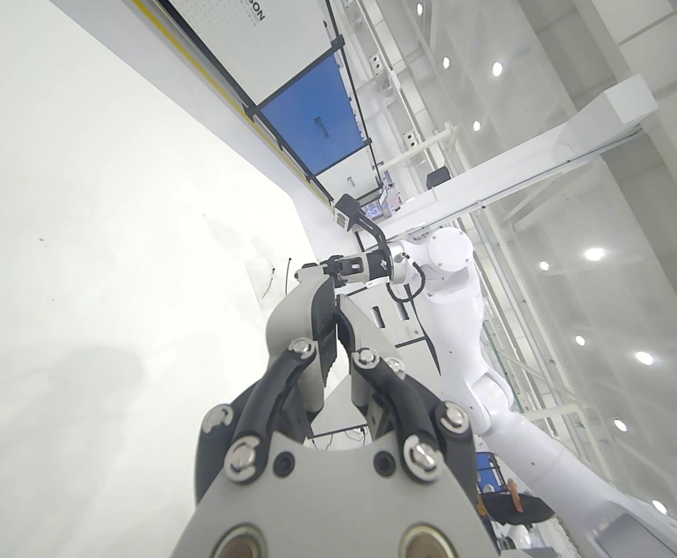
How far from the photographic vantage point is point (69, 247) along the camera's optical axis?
0.200 m

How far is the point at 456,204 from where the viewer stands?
2980 millimetres

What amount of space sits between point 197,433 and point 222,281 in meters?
0.200

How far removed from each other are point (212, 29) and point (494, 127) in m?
3.844

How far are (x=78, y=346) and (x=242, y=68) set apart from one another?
2.312 meters

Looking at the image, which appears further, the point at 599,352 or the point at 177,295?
the point at 599,352

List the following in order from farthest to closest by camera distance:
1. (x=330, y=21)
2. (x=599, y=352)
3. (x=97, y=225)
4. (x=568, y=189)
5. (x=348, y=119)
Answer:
1. (x=599, y=352)
2. (x=568, y=189)
3. (x=348, y=119)
4. (x=330, y=21)
5. (x=97, y=225)

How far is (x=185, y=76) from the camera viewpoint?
1322mm

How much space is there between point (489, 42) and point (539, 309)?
13.308 feet

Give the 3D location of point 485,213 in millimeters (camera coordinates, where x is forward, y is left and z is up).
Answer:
(4292, -2738, 1455)

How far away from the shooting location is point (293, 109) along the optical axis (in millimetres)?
2100

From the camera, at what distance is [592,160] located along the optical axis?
2.556 meters

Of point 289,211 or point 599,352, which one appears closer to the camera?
point 289,211

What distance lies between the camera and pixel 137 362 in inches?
8.60

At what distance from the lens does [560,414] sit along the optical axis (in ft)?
12.798

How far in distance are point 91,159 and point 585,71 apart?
3.956 meters

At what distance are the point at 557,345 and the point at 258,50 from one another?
5.590 meters

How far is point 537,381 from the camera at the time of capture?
4.459 meters

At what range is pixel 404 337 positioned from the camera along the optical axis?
1.060 metres

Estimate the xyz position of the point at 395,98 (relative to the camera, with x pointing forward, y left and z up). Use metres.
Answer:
(4.453, -1.163, 3.662)

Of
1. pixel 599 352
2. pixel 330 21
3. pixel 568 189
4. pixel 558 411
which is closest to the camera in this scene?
pixel 330 21

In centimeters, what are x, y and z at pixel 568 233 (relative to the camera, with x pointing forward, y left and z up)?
(315.7, -315.3, 82.1)

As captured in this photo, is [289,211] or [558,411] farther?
[558,411]
